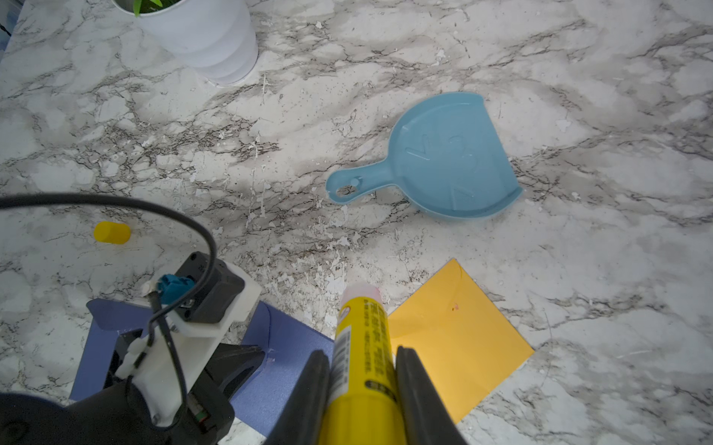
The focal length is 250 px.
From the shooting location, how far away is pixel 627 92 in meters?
0.286

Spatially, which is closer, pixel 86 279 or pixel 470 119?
pixel 470 119

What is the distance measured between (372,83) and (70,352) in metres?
0.497

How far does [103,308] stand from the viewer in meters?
0.312

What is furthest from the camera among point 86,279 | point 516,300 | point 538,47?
point 86,279

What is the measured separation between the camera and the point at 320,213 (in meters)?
0.307

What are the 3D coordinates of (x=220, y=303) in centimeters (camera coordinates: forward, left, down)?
(15.4, 8.3, 4.6)

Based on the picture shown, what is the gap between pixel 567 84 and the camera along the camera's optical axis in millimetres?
298

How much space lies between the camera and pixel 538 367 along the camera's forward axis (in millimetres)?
242

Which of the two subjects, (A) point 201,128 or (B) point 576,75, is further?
(A) point 201,128

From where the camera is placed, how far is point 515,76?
309mm

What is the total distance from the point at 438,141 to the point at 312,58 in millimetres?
210

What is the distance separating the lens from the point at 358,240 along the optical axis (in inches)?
11.55

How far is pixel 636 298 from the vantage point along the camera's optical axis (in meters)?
0.243

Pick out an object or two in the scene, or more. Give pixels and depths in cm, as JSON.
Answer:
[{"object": "uncapped glue stick", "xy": [362, 330], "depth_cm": 8.9}, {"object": "yellow envelope", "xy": [455, 334], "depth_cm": 25.7}]

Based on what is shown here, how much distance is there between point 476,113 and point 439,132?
48 millimetres

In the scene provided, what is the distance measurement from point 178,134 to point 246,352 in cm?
30.8

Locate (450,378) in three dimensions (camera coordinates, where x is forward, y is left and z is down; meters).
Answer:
(0.250, -0.093, 0.143)
